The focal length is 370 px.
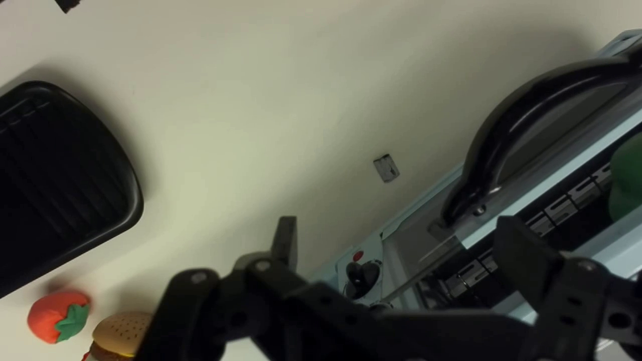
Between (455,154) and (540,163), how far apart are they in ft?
0.632

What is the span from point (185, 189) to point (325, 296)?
12.42 inches

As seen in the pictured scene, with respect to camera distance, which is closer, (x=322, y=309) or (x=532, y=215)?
(x=322, y=309)

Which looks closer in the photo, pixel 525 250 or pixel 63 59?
pixel 525 250

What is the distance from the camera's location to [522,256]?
136mm

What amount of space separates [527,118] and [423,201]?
173mm

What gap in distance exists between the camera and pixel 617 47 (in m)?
0.288

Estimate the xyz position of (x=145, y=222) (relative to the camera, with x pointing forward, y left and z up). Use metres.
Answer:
(0.388, 0.186, -0.045)

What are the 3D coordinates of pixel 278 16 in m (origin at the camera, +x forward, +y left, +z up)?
(0.321, 0.039, 0.143)

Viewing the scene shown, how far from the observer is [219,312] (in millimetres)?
110

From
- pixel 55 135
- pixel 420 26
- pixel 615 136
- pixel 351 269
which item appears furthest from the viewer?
pixel 55 135

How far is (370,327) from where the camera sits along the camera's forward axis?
0.082 metres

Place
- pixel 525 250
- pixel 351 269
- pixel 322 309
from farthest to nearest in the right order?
pixel 351 269 > pixel 525 250 > pixel 322 309

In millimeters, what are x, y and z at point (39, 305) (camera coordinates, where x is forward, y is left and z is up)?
(386, 297, -131)

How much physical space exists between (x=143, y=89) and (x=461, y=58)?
0.293m

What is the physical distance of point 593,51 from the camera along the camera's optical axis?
13.16 inches

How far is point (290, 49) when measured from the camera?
0.330 meters

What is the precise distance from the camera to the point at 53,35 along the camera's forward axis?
0.322m

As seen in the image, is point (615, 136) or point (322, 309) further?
point (615, 136)

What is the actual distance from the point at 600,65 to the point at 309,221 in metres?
0.279

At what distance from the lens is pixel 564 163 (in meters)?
0.172

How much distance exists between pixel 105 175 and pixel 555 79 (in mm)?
378

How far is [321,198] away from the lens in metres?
0.381
